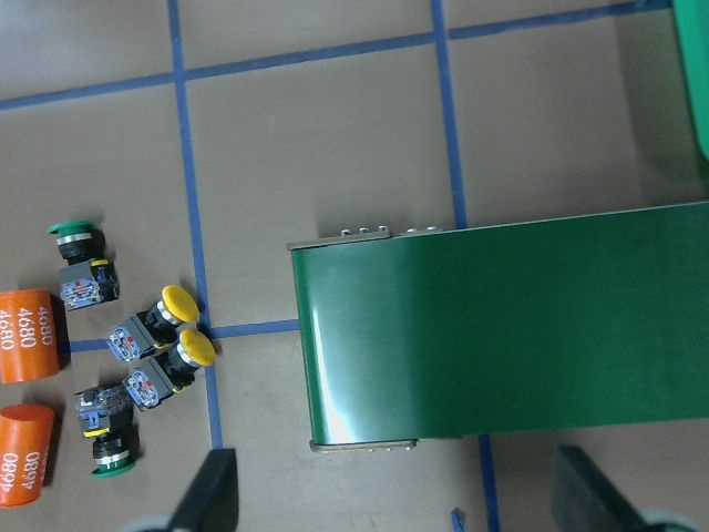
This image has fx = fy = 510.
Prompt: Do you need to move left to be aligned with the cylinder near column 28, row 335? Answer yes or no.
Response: Yes

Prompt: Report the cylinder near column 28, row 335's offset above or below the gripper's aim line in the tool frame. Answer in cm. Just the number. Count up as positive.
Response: -3.3

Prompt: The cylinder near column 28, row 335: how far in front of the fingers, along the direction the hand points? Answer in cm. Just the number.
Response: 29.1

